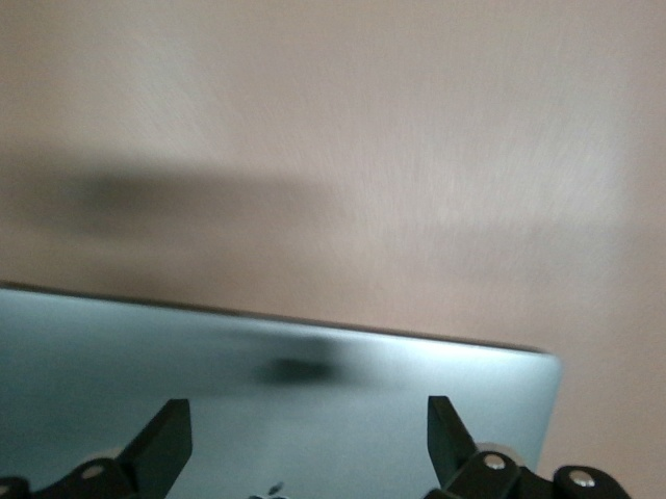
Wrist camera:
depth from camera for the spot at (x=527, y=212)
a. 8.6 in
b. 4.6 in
a
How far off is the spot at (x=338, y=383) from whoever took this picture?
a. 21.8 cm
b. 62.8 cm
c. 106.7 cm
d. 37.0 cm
a
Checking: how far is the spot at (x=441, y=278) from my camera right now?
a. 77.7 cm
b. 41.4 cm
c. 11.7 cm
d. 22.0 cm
d
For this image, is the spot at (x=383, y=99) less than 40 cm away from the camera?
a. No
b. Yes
b
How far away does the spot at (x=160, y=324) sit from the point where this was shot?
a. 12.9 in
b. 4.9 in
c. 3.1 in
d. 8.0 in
d
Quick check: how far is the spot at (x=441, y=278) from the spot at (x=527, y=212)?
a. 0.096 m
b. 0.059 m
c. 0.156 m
b
